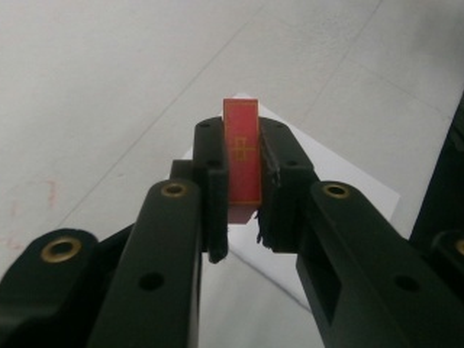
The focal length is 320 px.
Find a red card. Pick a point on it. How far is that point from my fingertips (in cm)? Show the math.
Where the fingertips would meet: at (230, 160), depth ≈ 10.8 cm
Red card: at (242, 155), depth ≈ 10.5 cm
Ahead = object depth − fingertip depth = 10.5 − 10.8 = -0.3 cm
Right of the fingertips ≈ 0.4 cm
Down from the fingertips ≈ -0.1 cm
Straight-line distance = √(ahead² + right² + down²) = √((-0.3)² + 0.4² + (-0.1)²) = 0.5 cm
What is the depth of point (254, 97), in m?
0.258
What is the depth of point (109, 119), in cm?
23.5
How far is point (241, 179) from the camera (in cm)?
10.3
